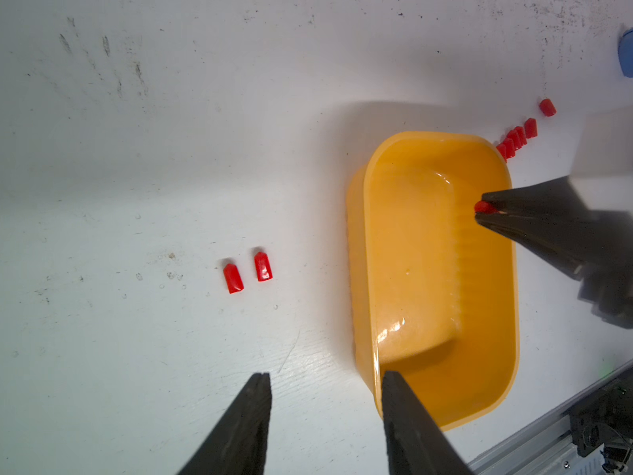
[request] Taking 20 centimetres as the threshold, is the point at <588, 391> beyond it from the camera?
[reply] Yes.
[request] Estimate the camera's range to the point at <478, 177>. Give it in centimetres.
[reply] It's about 27.6 centimetres away.
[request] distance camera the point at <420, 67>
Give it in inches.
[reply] 11.7 inches.
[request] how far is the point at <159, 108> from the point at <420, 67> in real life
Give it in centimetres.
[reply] About 27.2 centimetres, straight-line.
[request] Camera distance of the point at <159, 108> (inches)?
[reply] About 8.8 inches.
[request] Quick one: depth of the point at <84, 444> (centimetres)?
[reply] Roughly 21.3 centimetres from the viewpoint.
